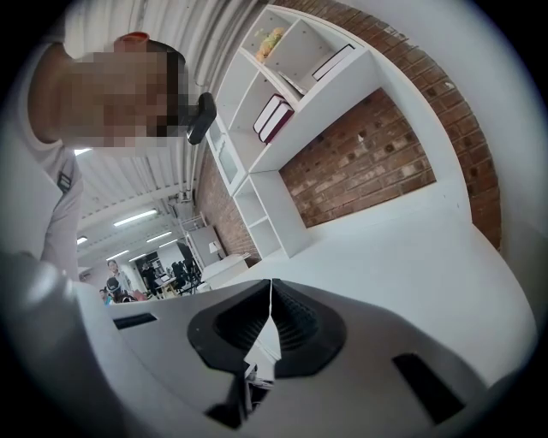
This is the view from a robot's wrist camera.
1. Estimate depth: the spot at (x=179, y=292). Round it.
The range from the camera to the spot at (x=179, y=292) is 3.3 m.
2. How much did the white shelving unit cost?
Can't tell from the photo
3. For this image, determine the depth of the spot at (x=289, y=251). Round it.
Along the camera's viewing axis, the spot at (x=289, y=251) is 0.7 m out.
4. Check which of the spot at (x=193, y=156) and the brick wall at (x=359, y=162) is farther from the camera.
When the spot at (x=193, y=156) and the brick wall at (x=359, y=162) are compared by camera distance, the farther is the spot at (x=193, y=156).
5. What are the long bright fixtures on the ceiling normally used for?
Lighting the room
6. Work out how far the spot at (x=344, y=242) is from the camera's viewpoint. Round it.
Relative to the camera, the spot at (x=344, y=242) sits at a depth of 0.5 m.
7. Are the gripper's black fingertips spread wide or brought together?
Brought together, tips nearly touching
